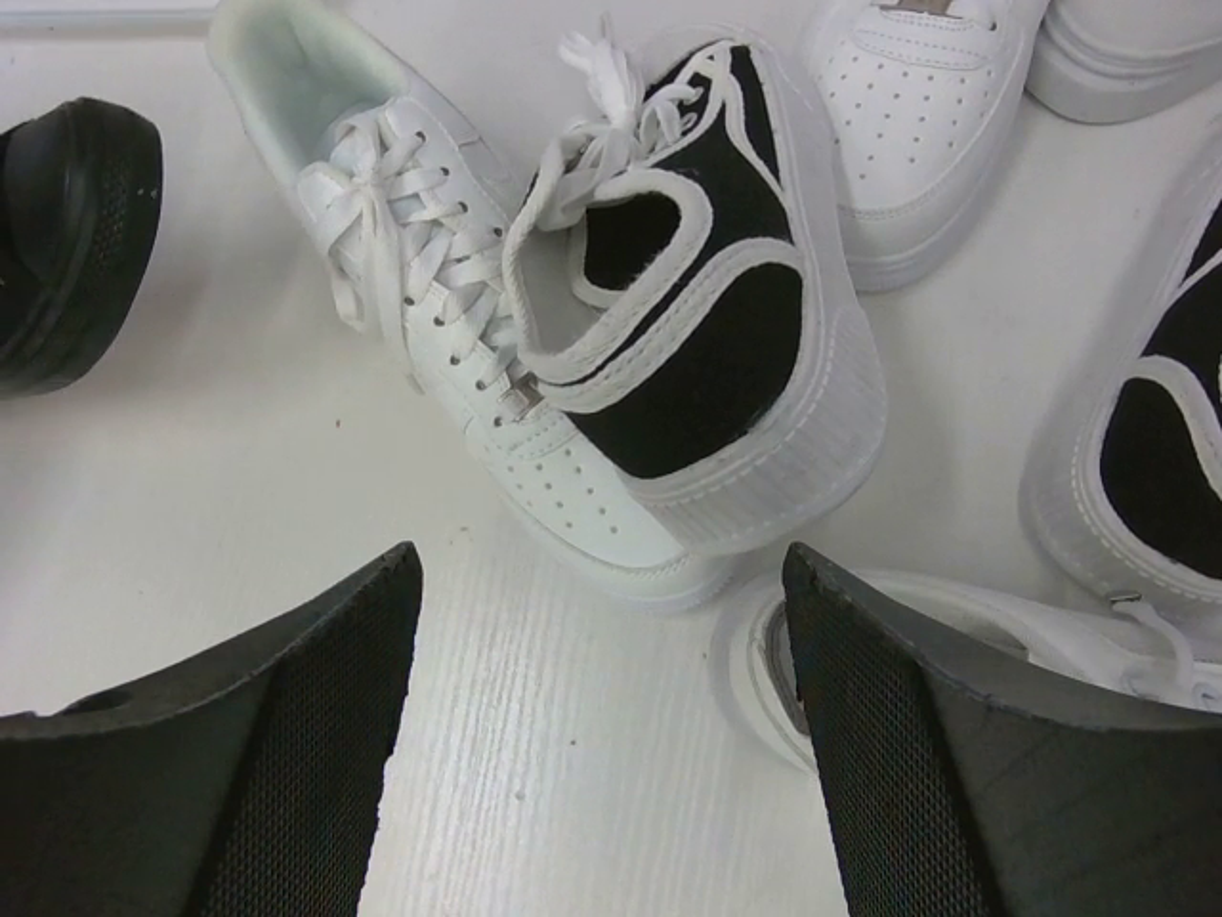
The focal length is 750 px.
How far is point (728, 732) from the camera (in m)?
0.277
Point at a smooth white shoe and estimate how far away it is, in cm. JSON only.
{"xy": [1114, 62], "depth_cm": 29.1}
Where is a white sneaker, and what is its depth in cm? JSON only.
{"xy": [401, 195], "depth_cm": 25.0}
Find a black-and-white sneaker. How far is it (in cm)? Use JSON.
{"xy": [694, 323], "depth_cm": 17.1}
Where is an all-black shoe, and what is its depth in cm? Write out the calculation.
Pixel: (79, 167)
Edges: (81, 100), (81, 375)
Size in pixels = 375 - 100 = 275 px
Physical size ≈ 10.2 cm
Distance from the camera = focal length * physical size / size in pixels = 750 * 10.2 / 275 = 27.8 cm
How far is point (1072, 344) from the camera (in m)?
0.294
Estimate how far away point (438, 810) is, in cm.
28.8
